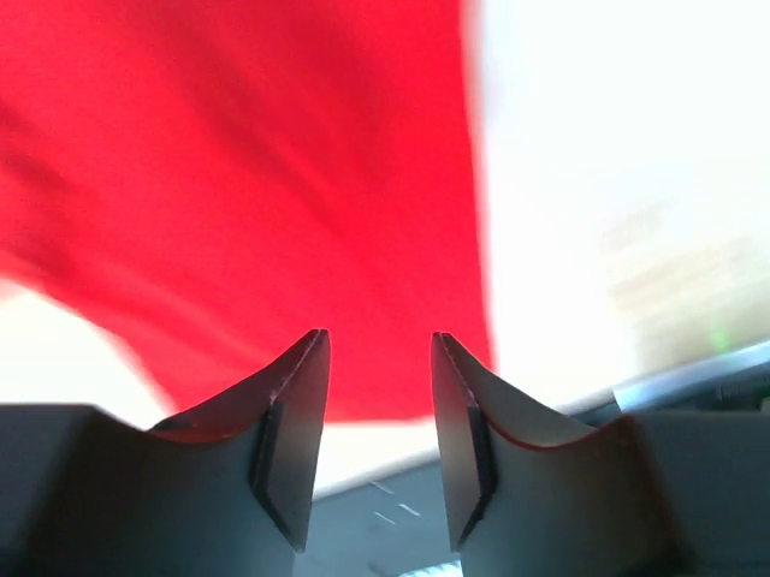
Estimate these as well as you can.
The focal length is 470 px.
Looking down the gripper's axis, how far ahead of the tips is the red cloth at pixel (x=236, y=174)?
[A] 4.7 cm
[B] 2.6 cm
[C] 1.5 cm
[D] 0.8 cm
A
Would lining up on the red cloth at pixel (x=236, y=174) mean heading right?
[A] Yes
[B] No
B
